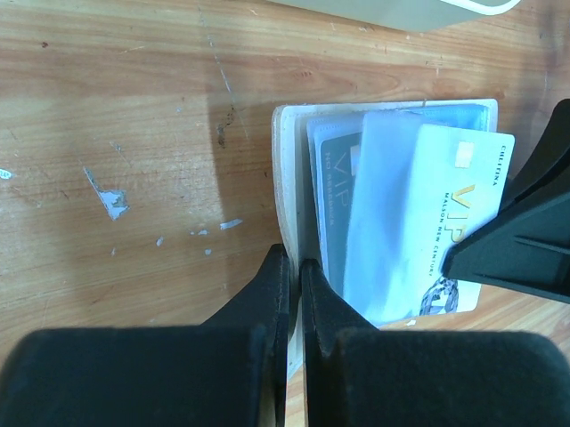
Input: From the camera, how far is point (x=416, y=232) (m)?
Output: 0.154 m.
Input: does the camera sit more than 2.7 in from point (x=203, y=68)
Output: Yes
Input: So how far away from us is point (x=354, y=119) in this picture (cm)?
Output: About 13.7 cm from the camera.
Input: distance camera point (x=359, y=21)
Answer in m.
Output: It's 0.161 m away.
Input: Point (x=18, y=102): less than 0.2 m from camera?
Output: Yes
